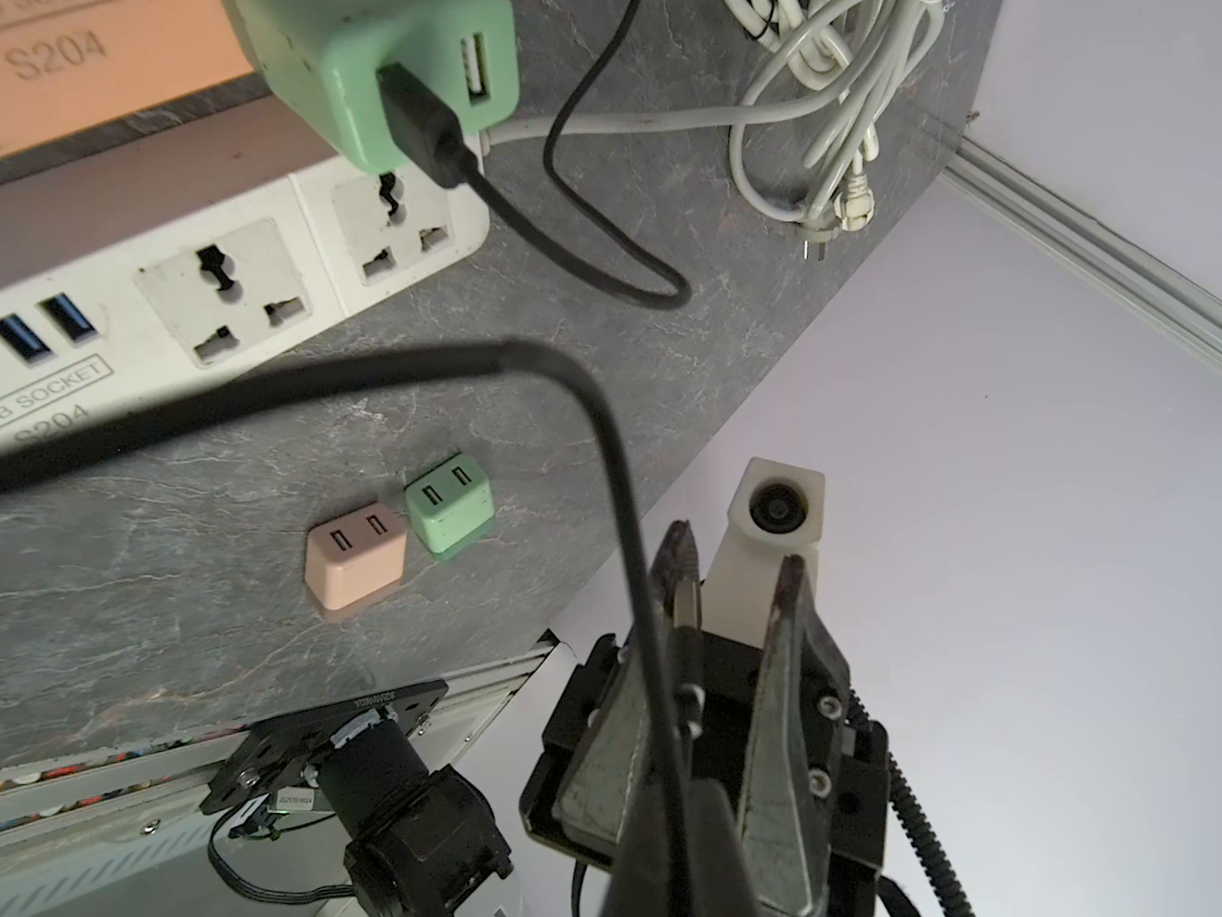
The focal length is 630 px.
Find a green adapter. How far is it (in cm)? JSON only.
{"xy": [450, 507], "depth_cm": 32.9}
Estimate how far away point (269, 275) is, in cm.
16.9
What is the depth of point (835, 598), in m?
0.695
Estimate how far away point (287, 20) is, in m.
0.108
